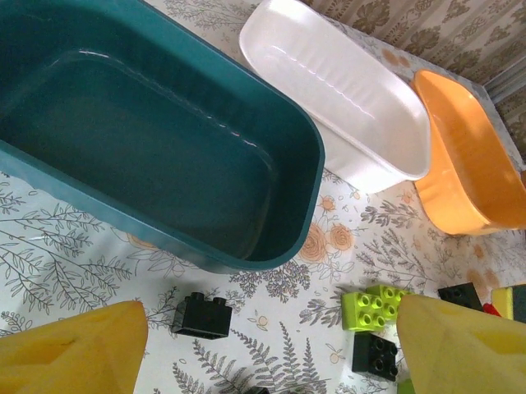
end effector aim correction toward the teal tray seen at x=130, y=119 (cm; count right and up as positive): (-12, +1)
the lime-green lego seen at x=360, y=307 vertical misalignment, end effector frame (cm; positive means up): -14
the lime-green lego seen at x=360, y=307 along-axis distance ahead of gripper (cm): 14
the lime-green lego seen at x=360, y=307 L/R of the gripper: right
